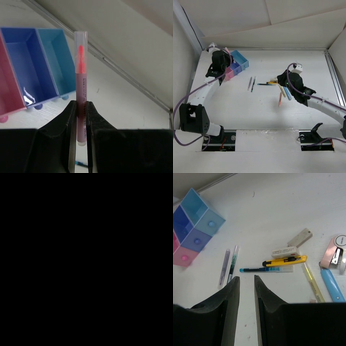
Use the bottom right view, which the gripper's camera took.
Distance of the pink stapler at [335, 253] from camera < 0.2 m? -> No
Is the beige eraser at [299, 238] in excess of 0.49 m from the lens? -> No
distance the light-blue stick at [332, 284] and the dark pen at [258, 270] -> The light-blue stick at [332, 284] and the dark pen at [258, 270] sit about 0.162 m from each other.
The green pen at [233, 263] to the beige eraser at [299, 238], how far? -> The distance of the green pen at [233, 263] from the beige eraser at [299, 238] is about 0.190 m.
